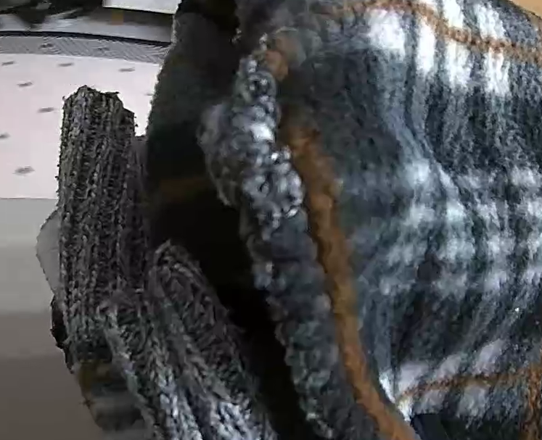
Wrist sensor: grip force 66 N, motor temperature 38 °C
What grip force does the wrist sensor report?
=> The wrist sensor reports a grip force of 66 N.
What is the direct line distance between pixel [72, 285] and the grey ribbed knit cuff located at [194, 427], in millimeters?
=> 38
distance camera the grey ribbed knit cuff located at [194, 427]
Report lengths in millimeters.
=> 65
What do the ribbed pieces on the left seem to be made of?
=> Knitted yarn
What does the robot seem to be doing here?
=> Handling a fabric item
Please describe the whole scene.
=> A soft plaid item in dark grey, white and orange-brown fills the right side of a close-up view, with a bunched fuzzy edge. Dark grey ribbed knit pieces are at the lower left. Behind them are a pale grey surface and a light pinkish area with small dark marks.
